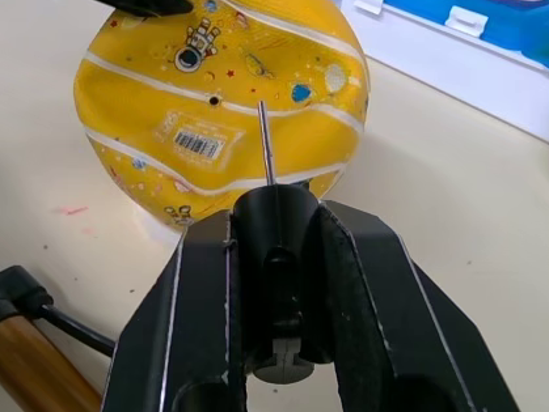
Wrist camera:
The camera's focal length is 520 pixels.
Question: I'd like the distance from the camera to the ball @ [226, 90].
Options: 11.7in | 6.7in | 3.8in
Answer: 11.7in

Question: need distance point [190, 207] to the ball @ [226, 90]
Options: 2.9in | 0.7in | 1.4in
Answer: 2.9in

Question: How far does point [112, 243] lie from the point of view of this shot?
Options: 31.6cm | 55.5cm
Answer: 31.6cm

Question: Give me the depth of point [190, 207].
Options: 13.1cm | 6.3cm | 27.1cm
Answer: 27.1cm

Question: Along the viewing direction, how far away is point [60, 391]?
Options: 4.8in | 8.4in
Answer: 8.4in

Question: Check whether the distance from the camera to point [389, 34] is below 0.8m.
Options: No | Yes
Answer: Yes

